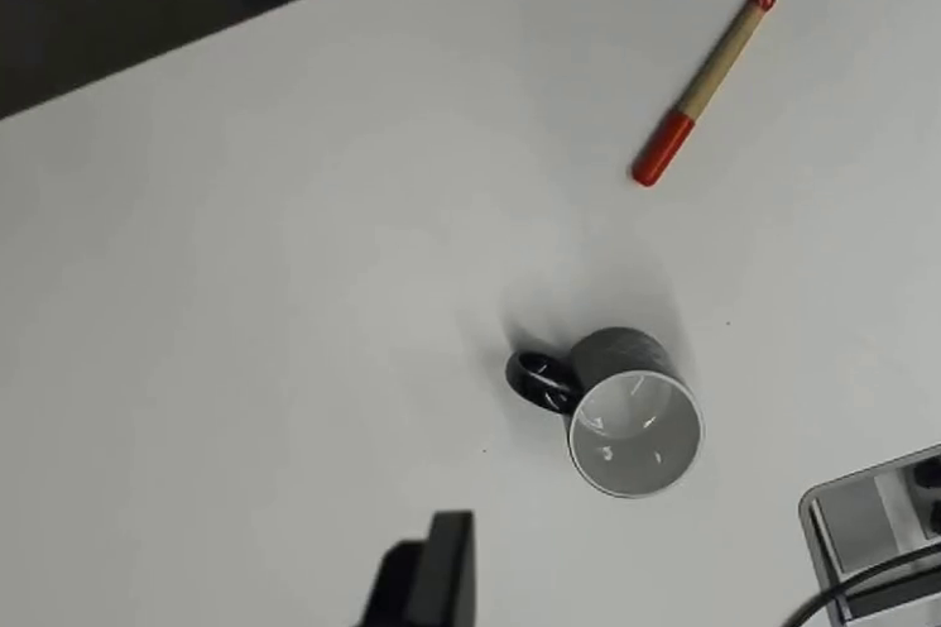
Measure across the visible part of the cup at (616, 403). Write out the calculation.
Physical size ≈ 11.4 cm
Endpoints: (572, 348), (677, 480)
Apparent size = √((677 − 572)² + (480 − 348)²) = 169 px
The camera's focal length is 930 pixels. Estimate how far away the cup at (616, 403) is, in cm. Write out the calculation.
Distance from the camera = focal length × physical size / apparent size = 930 × 11.4 / 169 = 62.7 cm
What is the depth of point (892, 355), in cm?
64.4
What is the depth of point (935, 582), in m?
0.71
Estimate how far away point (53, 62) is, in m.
1.34
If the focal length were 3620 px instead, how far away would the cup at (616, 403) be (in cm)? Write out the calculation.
Distance from the camera = focal length × physical size / apparent size = 3620 × 11.4 / 169 = 244.2 cm
